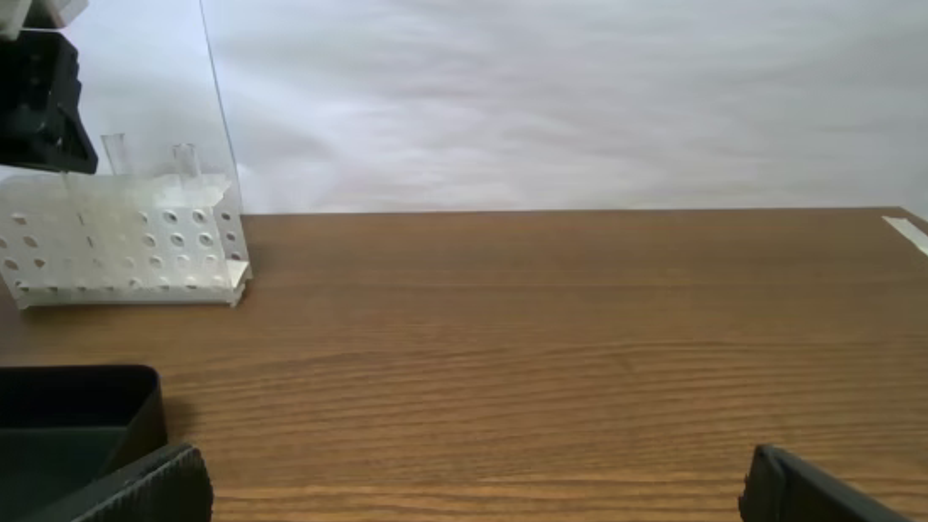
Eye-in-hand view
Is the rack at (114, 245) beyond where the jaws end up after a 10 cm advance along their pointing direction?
Yes.
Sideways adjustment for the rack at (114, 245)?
29.9 cm left.
